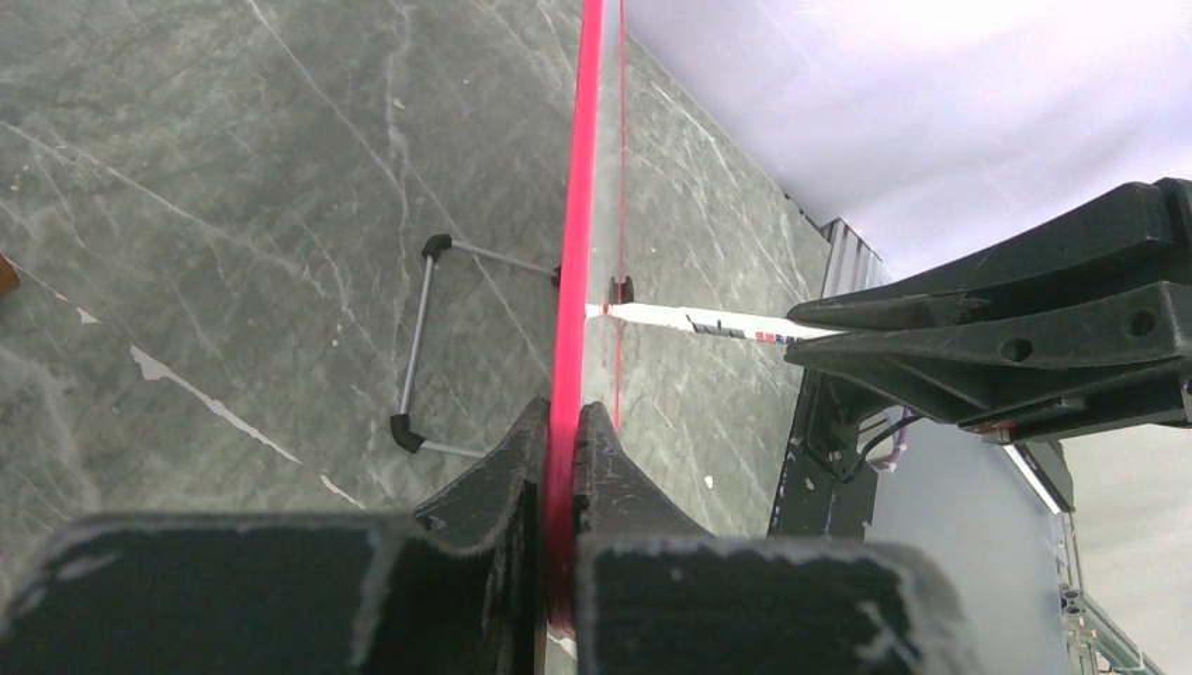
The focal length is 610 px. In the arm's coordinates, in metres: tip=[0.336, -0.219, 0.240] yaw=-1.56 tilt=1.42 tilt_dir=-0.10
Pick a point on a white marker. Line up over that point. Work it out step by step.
White marker: pixel (763, 329)
Where the gripper would land: (337, 547)
Gap right in the image ≈ 0.106 m
Gap up in the image ≈ 0.069 m
Image right, in the arm's axes = (cos(yaw), sin(yaw)) = (cos(-1.56), sin(-1.56)) = (0.011, -1.000)
Image up, in the arm's axes = (-sin(yaw), cos(yaw)) = (1.000, 0.011)
Move = gap right · image right + gap up · image up = 0.106 · (0.011, -1.000) + 0.069 · (1.000, 0.011) = (0.070, -0.105) m
Goal = tip + move = (0.336, -0.219) + (0.070, -0.105) = (0.406, -0.324) m
Distance to move = √(0.070² + (-0.105)²) = 0.126 m
Already lined up (within 0.02 m)? 0.126 ≥ 0.02, so no
